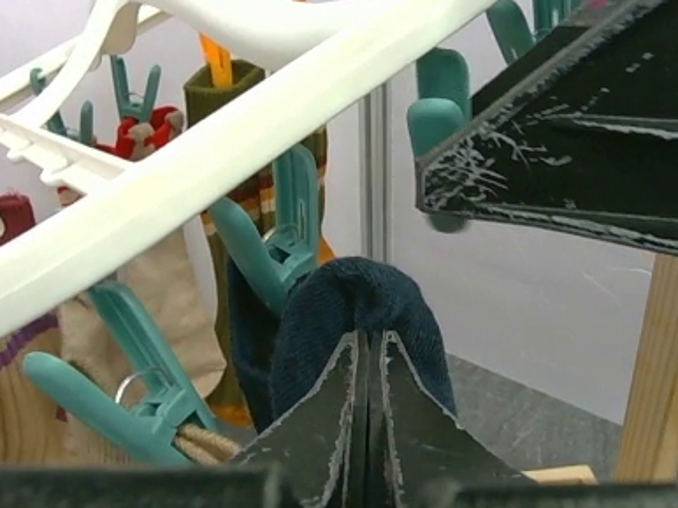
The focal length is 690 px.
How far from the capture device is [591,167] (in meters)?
0.146

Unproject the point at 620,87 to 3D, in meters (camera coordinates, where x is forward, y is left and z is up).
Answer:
(0.139, -0.058, 0.035)

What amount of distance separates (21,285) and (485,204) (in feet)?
0.337

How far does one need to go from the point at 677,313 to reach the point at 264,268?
0.302 m

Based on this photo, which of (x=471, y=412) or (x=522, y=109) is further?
(x=471, y=412)

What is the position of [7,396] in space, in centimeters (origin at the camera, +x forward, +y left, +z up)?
(48.5, 22.9, -9.9)

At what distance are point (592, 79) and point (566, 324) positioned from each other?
0.692 m

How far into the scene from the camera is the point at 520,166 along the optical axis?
15.2 cm

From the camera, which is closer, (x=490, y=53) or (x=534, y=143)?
(x=534, y=143)

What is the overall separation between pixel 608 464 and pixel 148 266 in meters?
0.496

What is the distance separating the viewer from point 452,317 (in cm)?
90.7

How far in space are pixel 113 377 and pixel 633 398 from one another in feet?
1.213

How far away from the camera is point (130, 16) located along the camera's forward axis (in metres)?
0.300

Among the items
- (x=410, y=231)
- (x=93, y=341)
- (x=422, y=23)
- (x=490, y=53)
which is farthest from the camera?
(x=410, y=231)

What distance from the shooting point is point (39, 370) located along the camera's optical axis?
0.167 metres

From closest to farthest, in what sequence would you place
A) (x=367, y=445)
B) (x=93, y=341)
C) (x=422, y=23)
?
(x=367, y=445) → (x=422, y=23) → (x=93, y=341)

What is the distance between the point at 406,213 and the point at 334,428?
0.816 m

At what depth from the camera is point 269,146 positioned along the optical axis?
0.159m

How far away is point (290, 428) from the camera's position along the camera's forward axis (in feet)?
0.305

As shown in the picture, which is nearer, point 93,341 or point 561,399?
point 93,341

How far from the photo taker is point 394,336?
140 mm

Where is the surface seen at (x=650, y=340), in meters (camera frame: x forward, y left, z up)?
(0.424, -0.198, -0.055)

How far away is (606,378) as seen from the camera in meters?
0.776
